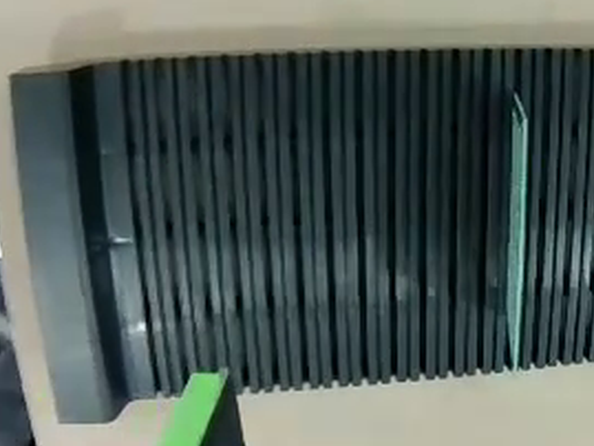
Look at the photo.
Quick sanity check: point column 358, row 135 more than 200 mm out from the camera?
Yep
Depth of the rack located at column 285, row 219 from the viewer, in mm? Number only.
388
Give the depth of point column 581, row 175 relative to the camera. Use mm. Number only.
388
Estimate depth: point column 80, row 228. Use mm. Number only.
365
Is point column 431, row 38 less than 580 mm from the camera?
Yep
From where this photo was taken, how far away is point column 378, row 12, in mm? Number only.
382
What's the distance to point column 244, row 372 from the camera position, in mm? Number only.
418
